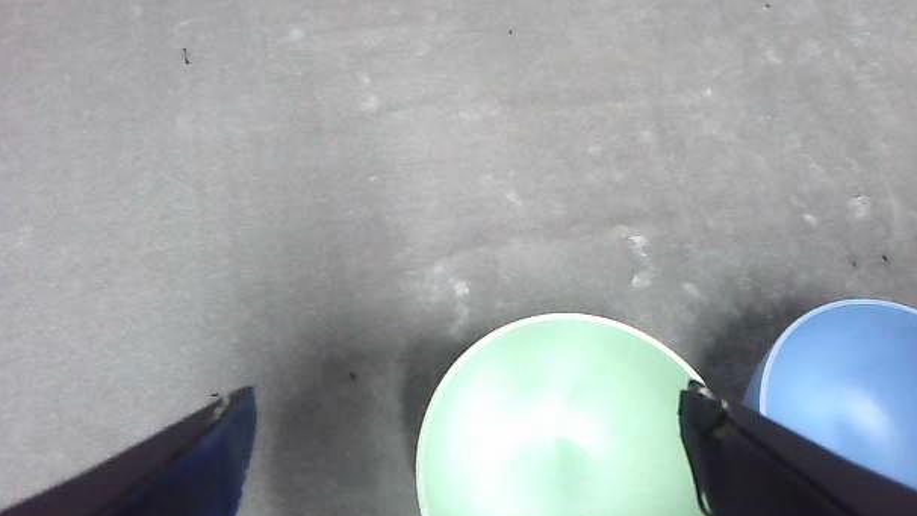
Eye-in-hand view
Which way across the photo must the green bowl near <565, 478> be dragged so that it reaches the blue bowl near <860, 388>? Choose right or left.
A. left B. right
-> B.
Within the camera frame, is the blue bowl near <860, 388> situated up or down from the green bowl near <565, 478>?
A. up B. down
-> A.
